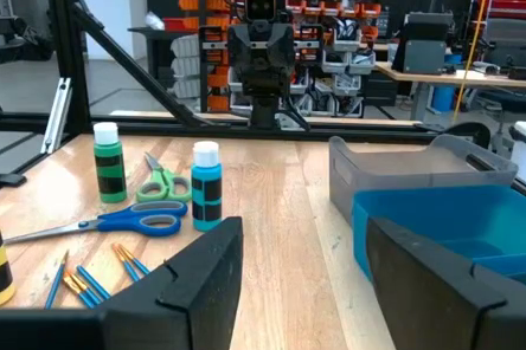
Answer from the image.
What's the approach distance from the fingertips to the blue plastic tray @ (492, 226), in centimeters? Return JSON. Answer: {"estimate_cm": 28.3}
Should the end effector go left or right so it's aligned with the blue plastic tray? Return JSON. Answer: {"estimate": "right"}
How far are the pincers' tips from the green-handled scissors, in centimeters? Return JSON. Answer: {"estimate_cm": 44.8}
